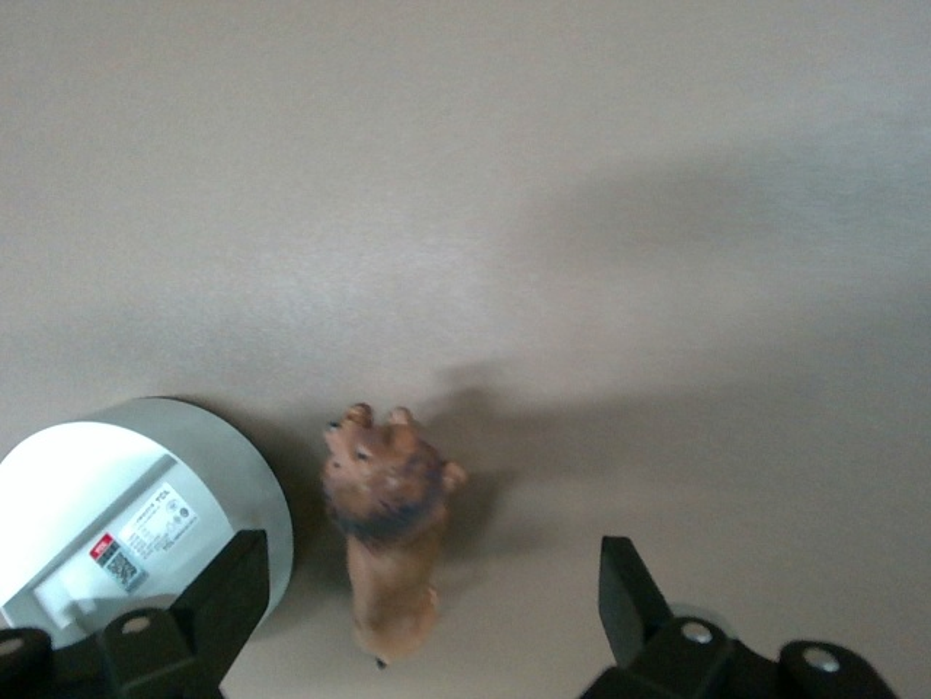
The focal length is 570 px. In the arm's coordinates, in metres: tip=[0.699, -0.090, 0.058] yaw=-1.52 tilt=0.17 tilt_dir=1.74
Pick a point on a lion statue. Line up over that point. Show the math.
Lion statue: at (387, 540)
Going straight down, the gripper lands at: (444, 550)
Gap right in the picture ≈ -0.012 m
Gap up in the picture ≈ 0.012 m
Picture right, in the arm's axes = (cos(yaw), sin(yaw)) = (cos(-1.52), sin(-1.52)) = (0.051, -0.999)
Picture up, in the arm's axes = (-sin(yaw), cos(yaw)) = (0.999, 0.051)
Move = gap right * picture right + gap up * picture up = -0.012 * (0.051, -0.999) + 0.012 * (0.999, 0.051) = (0.011, 0.013) m
Goal = tip + move = (0.699, -0.090) + (0.011, 0.013) = (0.710, -0.077) m
Length of the move = sqrt(0.011^2 + 0.013^2) = 0.017 m
Lined up already (within 0.02 m)? 0.017 < 0.02, so yes
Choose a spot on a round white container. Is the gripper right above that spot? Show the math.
Round white container: at (131, 510)
Going straight down, the gripper lands at: (444, 550)
Gap right in the picture ≈ -0.131 m
Gap up in the picture ≈ -0.002 m
Picture right, in the arm's axes = (cos(yaw), sin(yaw)) = (cos(-1.52), sin(-1.52)) = (0.051, -0.999)
Picture up, in the arm's axes = (-sin(yaw), cos(yaw)) = (0.999, 0.051)
Move = gap right * picture right + gap up * picture up = -0.131 * (0.051, -0.999) + (-0.002) * (0.999, 0.051) = (-0.009, 0.131) m
Goal = tip + move = (0.699, -0.090) + (-0.009, 0.131) = (0.690, 0.041) m
Length of the move = sqrt((-0.009)^2 + 0.131^2) = 0.131 m
Lined up (within 0.02 m)? 0.131 >= 0.02, so no
